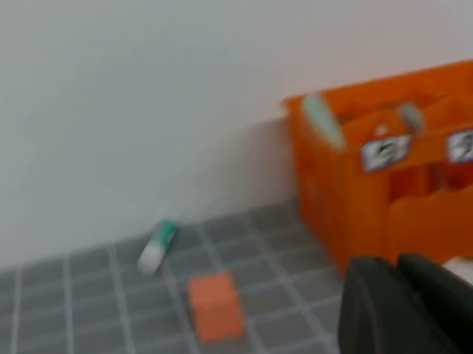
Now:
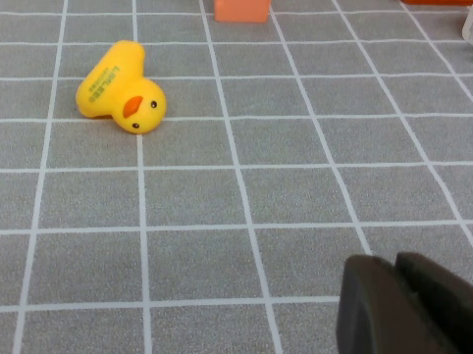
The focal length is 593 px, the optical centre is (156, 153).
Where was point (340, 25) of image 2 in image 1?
[305, 321]
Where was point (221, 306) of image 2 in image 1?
out of view
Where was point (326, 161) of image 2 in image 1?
out of view
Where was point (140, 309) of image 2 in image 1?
out of view
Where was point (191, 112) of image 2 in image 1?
out of view
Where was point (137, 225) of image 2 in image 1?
out of view
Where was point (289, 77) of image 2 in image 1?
out of view
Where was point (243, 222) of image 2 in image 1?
out of view
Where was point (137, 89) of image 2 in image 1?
out of view
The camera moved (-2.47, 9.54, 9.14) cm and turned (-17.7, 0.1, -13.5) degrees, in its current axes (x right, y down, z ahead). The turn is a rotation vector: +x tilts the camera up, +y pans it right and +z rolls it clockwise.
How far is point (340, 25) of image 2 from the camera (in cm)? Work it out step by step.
Same point in image 1: (305, 321)
Lens distortion: small
Without the rotation = (305, 321) rotated by (17.7, -0.1, 13.5) degrees = (277, 163)
Parallax in y = 163 − 25 = 138 px
Pixels from centre = 163 − 153 = 10 px
Depth = (focal length × move down − pixels from centre × move ahead) / parallax = (593 × 9.54 − 10 × 9.14) / 138 = (5657.22 − 91.4) / 138 = 5565.82 / 138 = 40.3 cm
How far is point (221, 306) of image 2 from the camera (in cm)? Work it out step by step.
Same point in image 1: out of view, so can't triangulate
Estimated depth ≈ 24.2 cm
